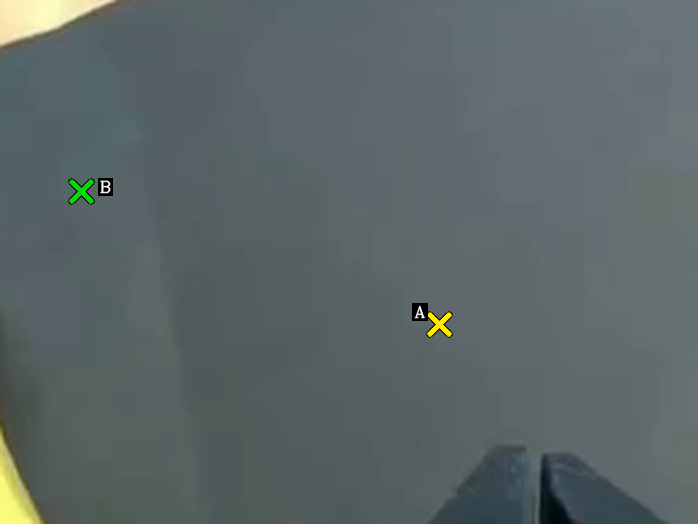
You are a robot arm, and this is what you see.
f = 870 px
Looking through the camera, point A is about 0.22 m away.
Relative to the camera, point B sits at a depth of 0.23 m.
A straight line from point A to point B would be 0.09 m long.
